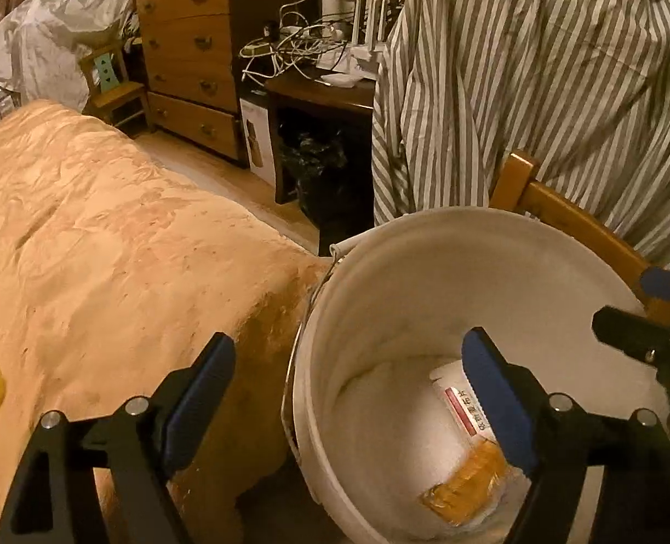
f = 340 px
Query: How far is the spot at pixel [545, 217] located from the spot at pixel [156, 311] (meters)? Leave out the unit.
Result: 0.38
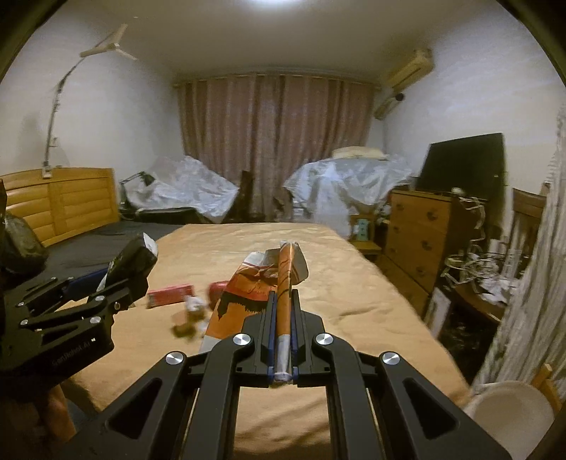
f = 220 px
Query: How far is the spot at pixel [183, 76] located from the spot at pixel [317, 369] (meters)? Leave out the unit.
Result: 3.55
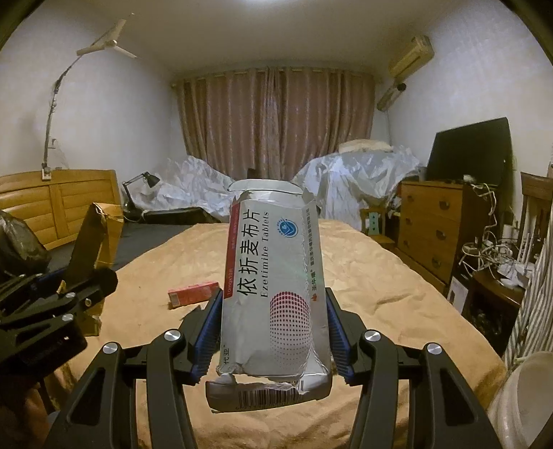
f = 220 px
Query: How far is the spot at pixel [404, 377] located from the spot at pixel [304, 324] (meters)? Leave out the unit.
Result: 0.05
